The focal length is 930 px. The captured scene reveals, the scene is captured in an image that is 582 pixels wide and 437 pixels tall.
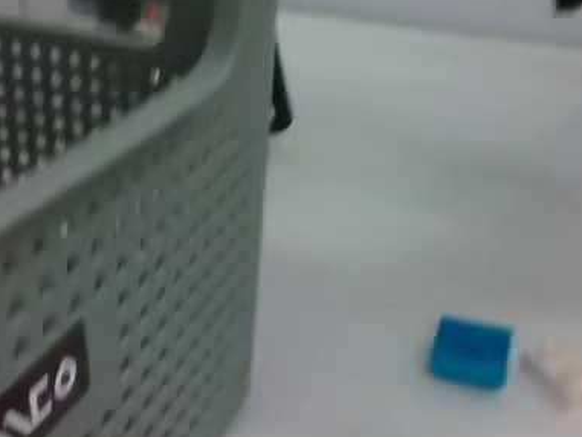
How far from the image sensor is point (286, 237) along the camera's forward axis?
19.80 inches

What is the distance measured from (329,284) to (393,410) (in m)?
0.10

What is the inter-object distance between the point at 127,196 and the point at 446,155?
0.41 metres

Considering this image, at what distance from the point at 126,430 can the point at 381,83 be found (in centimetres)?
50.7

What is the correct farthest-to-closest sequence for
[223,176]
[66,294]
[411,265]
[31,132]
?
[411,265] > [31,132] > [223,176] > [66,294]

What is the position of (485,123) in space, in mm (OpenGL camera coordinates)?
(137, 68, -663)

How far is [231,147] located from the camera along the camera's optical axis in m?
0.29

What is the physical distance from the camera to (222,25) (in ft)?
0.85

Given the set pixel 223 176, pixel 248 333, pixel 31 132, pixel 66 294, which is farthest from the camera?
pixel 31 132

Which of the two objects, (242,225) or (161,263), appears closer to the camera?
(161,263)

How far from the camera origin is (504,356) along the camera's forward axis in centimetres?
39.8

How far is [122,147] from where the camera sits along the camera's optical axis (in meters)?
0.21

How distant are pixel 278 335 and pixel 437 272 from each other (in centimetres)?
10.0

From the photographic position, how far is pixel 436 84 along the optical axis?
2.403ft

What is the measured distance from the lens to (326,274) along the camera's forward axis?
1.551 feet

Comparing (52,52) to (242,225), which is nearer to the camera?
(242,225)

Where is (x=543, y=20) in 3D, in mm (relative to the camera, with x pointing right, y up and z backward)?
(226, 178, -842)

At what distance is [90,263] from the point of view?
0.22 m

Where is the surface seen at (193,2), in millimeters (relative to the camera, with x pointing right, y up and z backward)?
(-37, 82, -347)

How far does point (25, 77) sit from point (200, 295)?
0.536ft

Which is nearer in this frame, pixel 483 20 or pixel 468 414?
pixel 468 414

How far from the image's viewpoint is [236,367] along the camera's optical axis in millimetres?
345

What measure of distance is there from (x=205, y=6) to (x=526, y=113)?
0.39 m
